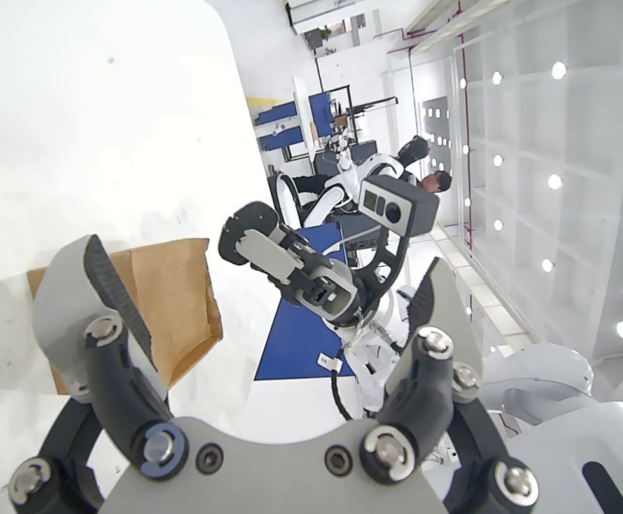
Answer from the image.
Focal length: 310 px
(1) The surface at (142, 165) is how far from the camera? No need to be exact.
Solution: That's 0.28 m.
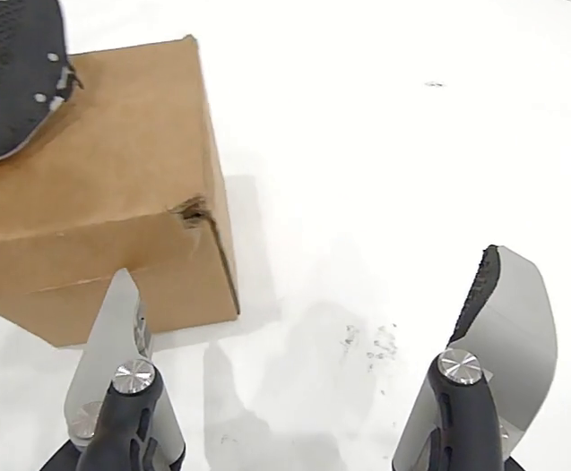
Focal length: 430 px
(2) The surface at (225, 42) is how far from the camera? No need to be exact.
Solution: That's 0.28 m.
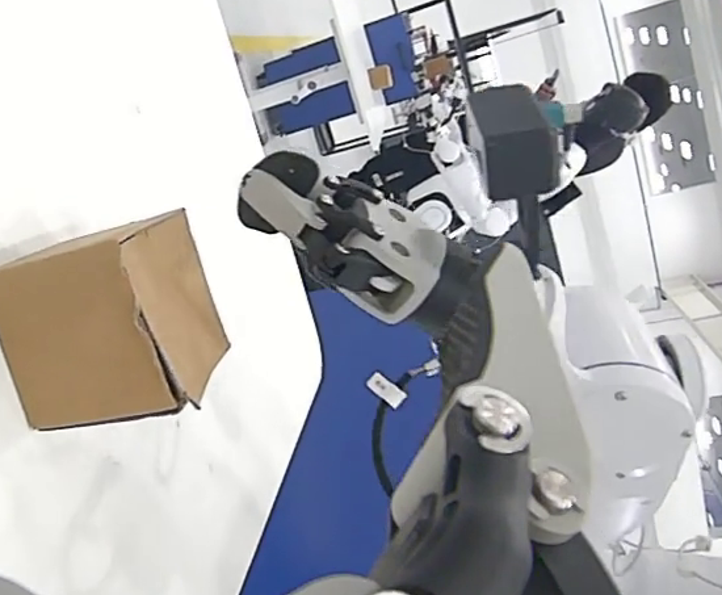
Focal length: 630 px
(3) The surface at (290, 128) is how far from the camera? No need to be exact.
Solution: That's 3.17 m.
